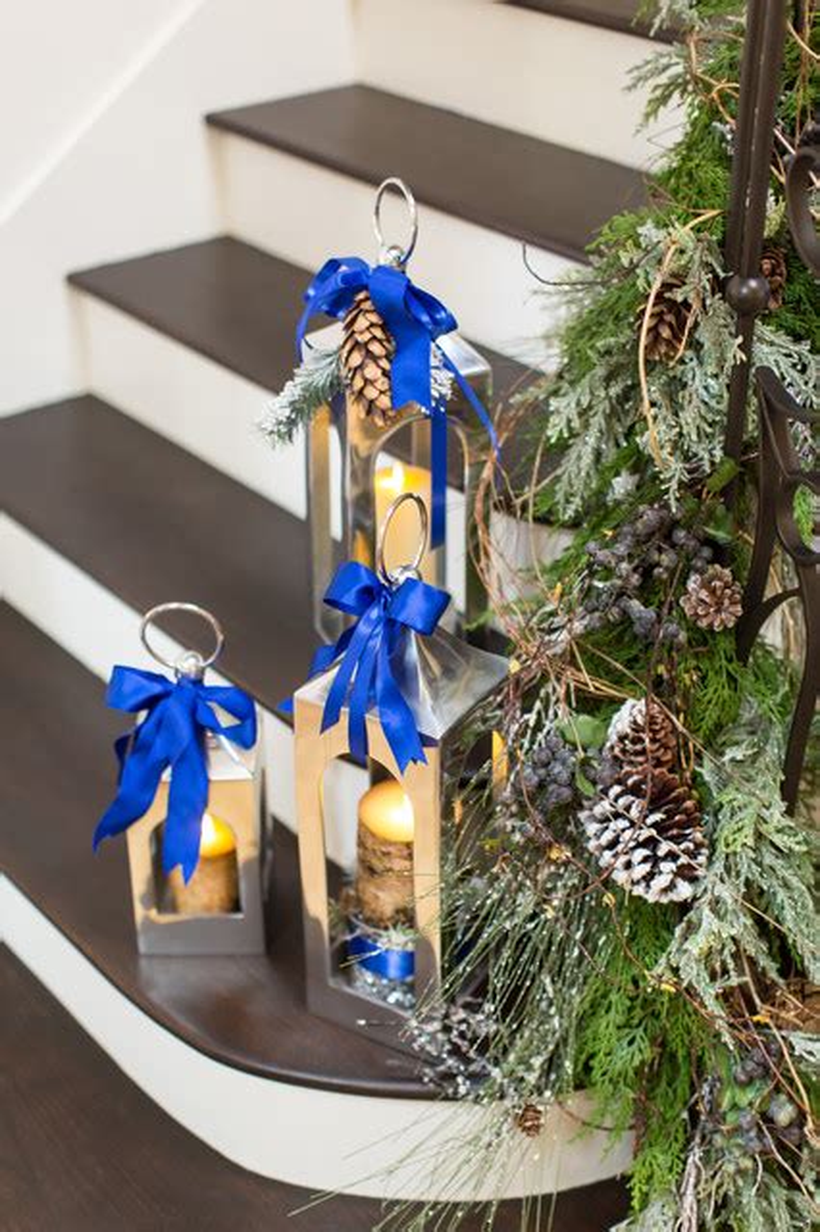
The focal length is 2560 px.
I need the length of the small silver lantern located at (395,834). Answer in a sentence.
The longest measurement of the small silver lantern located at (395,834) is around 0.46 m.

From where this photo was taken, how far away is the small silver lantern located at (395,834)? Answer in a sentence.
The picture puts the small silver lantern located at (395,834) at a depth of 2.21 m.

gripper aperture needed for the brown pine cone on bow located at (368,360)? Answer in a sentence.
For the brown pine cone on bow located at (368,360), the width is 0.04 m.

